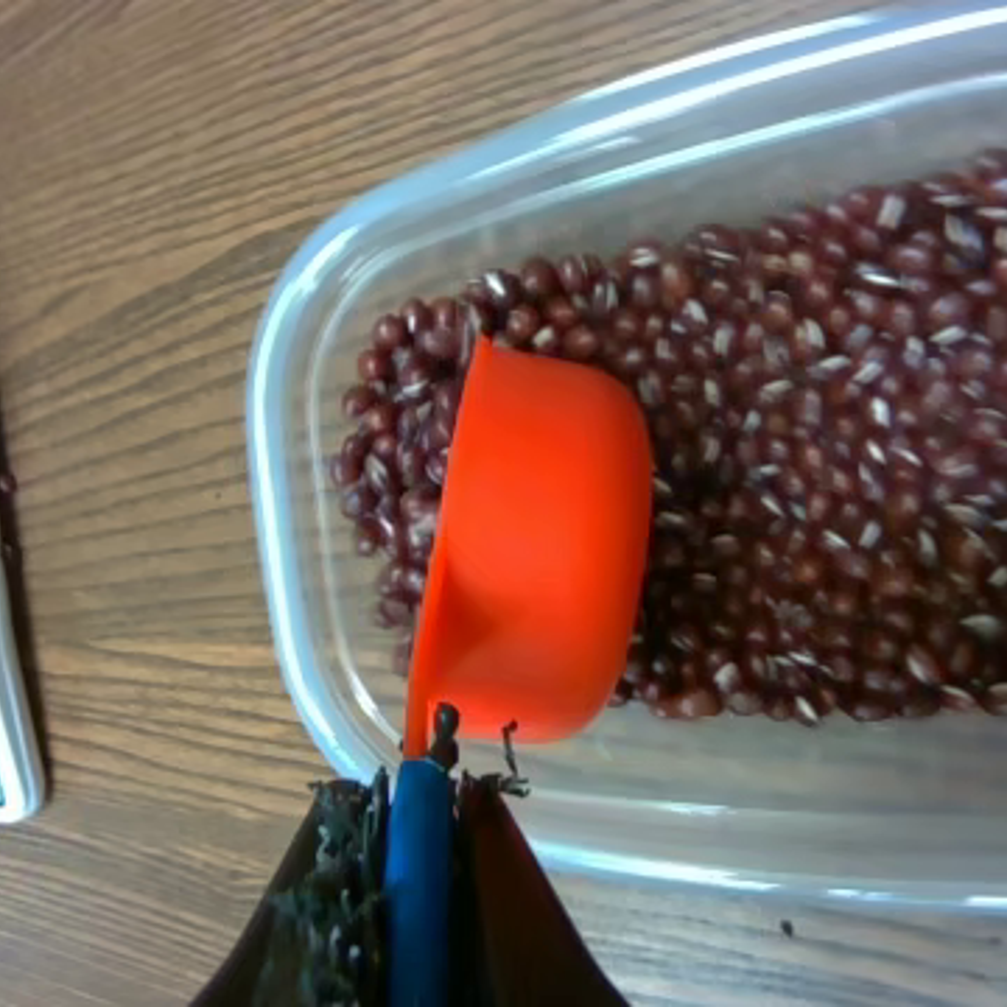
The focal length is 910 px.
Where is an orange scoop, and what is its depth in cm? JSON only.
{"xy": [538, 563], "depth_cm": 12.2}
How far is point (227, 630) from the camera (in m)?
0.279
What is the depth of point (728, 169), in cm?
14.1
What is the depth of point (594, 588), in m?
0.124
